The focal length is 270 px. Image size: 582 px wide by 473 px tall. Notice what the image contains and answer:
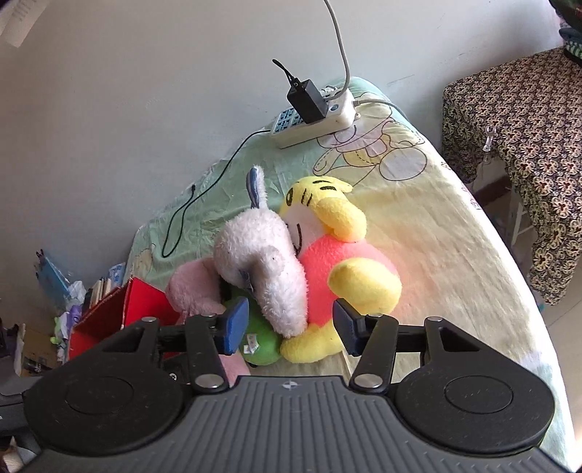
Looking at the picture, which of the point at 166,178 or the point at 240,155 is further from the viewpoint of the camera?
the point at 166,178

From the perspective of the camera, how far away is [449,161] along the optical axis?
735 mm

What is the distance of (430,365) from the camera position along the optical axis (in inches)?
2.29

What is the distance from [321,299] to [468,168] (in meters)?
0.752

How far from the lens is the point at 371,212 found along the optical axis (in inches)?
12.51

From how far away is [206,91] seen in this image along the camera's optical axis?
1.700 ft

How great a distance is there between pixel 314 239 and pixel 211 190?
41.4 cm

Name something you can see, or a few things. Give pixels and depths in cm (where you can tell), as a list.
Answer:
- green toy (262,342): 23.5 cm
- yellow tiger (346,255)
- pink bear (189,287): 25.3 cm
- patterned cloth-covered table (517,138)
- white power strip (321,128): 43.8 cm
- white rabbit (266,262)

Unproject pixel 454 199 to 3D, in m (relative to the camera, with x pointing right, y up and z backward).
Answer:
(0.179, 0.042, -0.261)

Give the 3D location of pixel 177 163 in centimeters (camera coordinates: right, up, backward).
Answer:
(-29.8, 18.9, -64.2)

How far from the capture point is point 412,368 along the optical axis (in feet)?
0.656

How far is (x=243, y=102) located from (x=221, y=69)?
0.096 metres

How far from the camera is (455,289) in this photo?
217 millimetres

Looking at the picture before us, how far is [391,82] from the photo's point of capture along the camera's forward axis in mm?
555

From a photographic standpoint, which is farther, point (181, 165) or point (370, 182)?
point (181, 165)

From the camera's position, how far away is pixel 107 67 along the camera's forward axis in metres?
0.409

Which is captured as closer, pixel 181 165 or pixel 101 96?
pixel 101 96

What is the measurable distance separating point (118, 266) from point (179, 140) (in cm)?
48.3
